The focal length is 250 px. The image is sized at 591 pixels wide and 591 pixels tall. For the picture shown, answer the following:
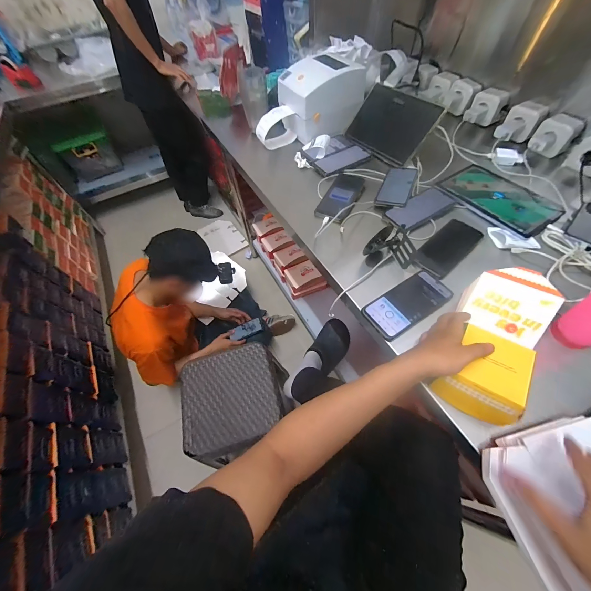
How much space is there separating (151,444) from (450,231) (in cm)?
161.3

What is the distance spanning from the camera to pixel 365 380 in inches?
14.16

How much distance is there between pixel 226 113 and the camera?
1.108 metres

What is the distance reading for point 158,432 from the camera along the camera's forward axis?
135.1 centimetres

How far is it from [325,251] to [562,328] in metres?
0.474

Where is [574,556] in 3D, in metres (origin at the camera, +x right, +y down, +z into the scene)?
(0.293, 0.274, 0.267)

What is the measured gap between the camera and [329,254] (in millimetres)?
660

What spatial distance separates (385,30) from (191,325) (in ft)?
5.673

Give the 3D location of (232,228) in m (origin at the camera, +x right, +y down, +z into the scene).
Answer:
(-0.505, -0.532, 2.032)

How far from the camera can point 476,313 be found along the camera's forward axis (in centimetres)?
43.0

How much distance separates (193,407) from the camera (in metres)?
0.739

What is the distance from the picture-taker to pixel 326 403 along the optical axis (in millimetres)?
357

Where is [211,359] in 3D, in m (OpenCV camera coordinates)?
(-0.264, 0.202, 0.801)

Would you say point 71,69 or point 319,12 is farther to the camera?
point 71,69

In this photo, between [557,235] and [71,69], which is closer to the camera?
[557,235]

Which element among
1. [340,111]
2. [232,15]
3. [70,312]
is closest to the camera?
[340,111]

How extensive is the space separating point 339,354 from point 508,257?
58.4 centimetres

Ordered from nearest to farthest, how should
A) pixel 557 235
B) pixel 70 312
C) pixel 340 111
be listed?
pixel 557 235, pixel 340 111, pixel 70 312

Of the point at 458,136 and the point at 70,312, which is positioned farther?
the point at 70,312

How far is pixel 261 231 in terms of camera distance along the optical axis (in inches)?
59.68

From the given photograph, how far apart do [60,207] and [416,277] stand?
218.9cm

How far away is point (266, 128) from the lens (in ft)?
2.707

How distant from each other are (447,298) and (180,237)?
0.836 metres
